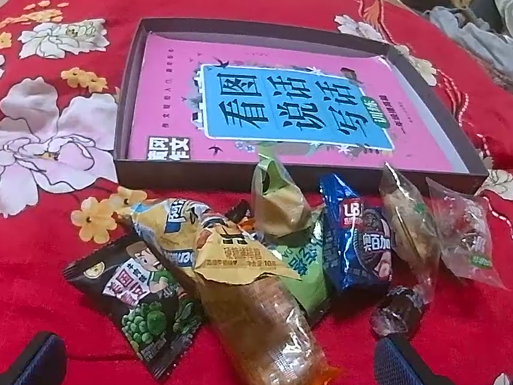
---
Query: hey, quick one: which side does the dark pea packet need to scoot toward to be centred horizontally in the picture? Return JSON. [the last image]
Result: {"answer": "right"}
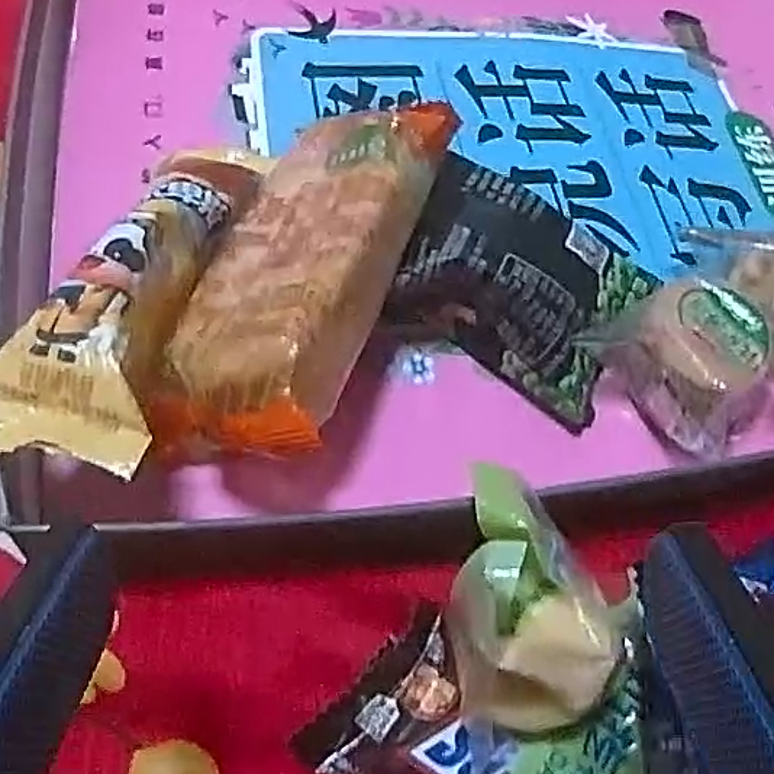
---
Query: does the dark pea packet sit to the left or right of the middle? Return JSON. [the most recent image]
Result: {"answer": "right"}
